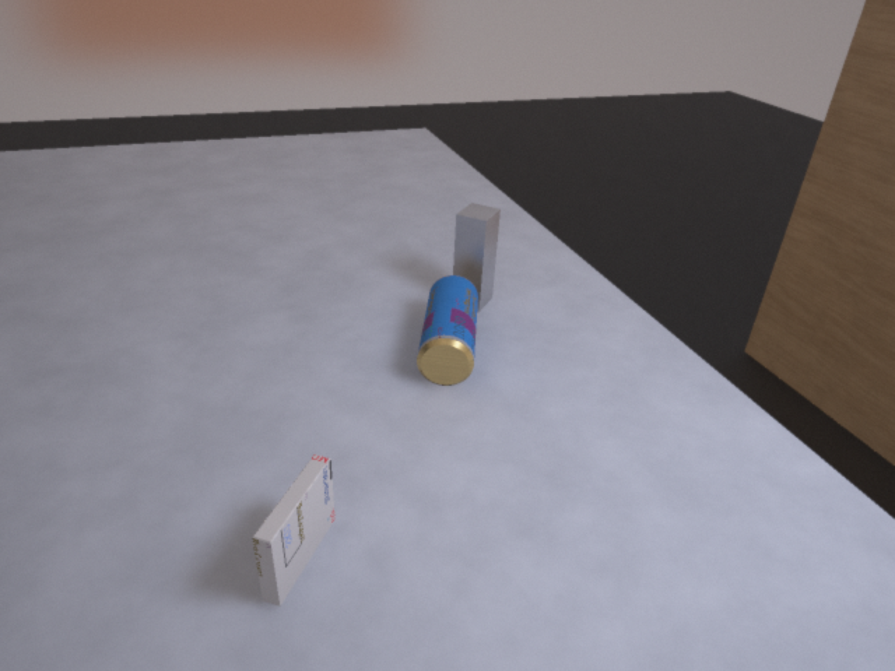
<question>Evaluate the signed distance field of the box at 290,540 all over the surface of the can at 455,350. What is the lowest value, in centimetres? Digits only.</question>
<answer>17.4</answer>
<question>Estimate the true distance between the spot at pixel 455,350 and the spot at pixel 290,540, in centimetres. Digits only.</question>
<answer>24.1</answer>
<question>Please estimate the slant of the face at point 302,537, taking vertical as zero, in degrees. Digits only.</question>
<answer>0</answer>
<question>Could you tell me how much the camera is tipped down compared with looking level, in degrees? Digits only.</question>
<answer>32</answer>
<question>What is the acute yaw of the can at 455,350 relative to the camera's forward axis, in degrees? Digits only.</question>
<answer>2</answer>
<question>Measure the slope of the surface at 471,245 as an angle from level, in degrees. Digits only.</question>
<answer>90</answer>
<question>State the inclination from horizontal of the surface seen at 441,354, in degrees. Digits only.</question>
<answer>90</answer>
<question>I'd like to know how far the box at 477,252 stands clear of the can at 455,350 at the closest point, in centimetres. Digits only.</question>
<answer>1.2</answer>
